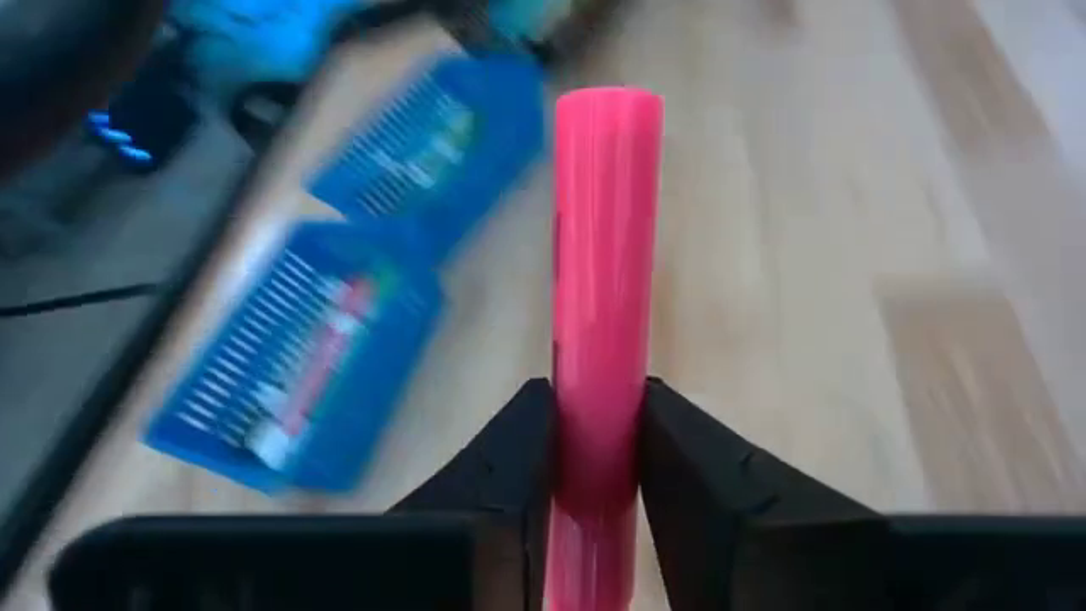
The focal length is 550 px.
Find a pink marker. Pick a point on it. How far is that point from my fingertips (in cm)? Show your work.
Where the fingertips would meet: pixel (597, 406), depth: about 11.0 cm
Pink marker: pixel (608, 126), depth: about 8.0 cm
Ahead = object depth - fingertip depth = 8.0 - 11.0 = -3.0 cm
Right of the fingertips: about -0.1 cm
Down from the fingertips: about -4.6 cm
Total distance = sqrt(ahead^2 + right^2 + down^2) = sqrt((-3.0)^2 + (-0.1)^2 + (-4.6)^2) = 5.5 cm
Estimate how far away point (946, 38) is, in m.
0.32
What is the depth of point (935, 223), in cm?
25.4
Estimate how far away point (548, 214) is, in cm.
35.6
